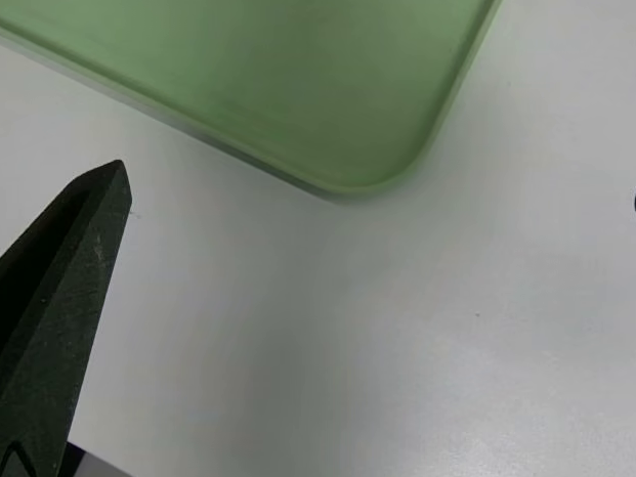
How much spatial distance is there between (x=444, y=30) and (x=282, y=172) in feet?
0.302

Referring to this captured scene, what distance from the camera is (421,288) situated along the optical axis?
0.905ft

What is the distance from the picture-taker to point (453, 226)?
276mm

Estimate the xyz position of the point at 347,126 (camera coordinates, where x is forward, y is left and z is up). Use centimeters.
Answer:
(28.0, -1.3, 4.8)

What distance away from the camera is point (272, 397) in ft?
0.913

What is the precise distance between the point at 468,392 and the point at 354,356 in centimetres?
4.8

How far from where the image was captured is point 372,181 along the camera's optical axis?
27.9 cm

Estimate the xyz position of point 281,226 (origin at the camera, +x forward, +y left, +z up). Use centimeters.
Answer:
(28.2, 1.5, 0.5)

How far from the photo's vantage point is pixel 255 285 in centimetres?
28.1

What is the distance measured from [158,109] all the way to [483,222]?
14.7cm

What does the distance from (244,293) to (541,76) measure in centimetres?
15.5

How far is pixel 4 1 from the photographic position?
0.295 metres

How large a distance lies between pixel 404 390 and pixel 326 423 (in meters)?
0.035

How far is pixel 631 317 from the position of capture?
26.9 cm

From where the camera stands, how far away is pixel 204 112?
28.5 centimetres

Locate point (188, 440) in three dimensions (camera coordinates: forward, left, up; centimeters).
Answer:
(28.0, 5.4, -8.4)

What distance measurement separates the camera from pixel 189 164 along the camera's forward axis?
0.286m

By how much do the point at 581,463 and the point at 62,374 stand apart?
238mm
